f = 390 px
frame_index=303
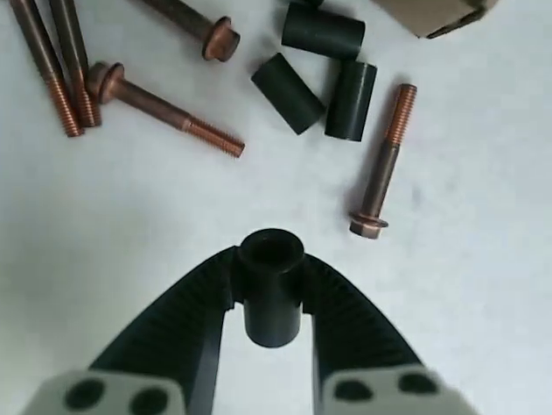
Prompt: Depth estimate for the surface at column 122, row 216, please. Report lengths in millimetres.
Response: The depth of the surface at column 122, row 216 is 203 mm.

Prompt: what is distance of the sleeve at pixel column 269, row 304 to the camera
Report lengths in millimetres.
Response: In this image, the depth of the sleeve at pixel column 269, row 304 is roughly 122 mm.

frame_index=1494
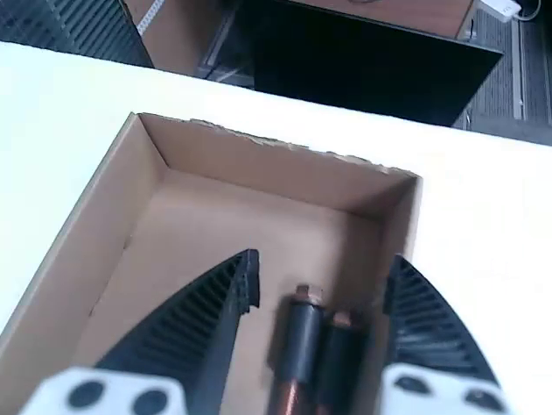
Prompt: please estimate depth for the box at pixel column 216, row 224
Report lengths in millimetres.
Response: From the lens, the box at pixel column 216, row 224 is about 229 mm away.

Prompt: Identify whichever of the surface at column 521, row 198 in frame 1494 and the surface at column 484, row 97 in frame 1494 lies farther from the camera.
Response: Ranking the surface at column 521, row 198 in frame 1494 and the surface at column 484, row 97 in frame 1494 by depth, the farther comes out as the surface at column 484, row 97 in frame 1494.

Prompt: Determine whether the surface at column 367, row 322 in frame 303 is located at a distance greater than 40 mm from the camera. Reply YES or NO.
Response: YES

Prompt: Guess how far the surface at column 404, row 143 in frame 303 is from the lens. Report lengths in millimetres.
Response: The distance between the lens and the surface at column 404, row 143 in frame 303 is 193 mm.

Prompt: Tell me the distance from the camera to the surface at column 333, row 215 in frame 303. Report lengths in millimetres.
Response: Along the camera's viewing axis, the surface at column 333, row 215 in frame 303 is 203 mm out.

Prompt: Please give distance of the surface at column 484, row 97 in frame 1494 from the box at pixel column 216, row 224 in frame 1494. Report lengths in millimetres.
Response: Going straight from the surface at column 484, row 97 in frame 1494 to the box at pixel column 216, row 224 in frame 1494 covers 1200 mm.

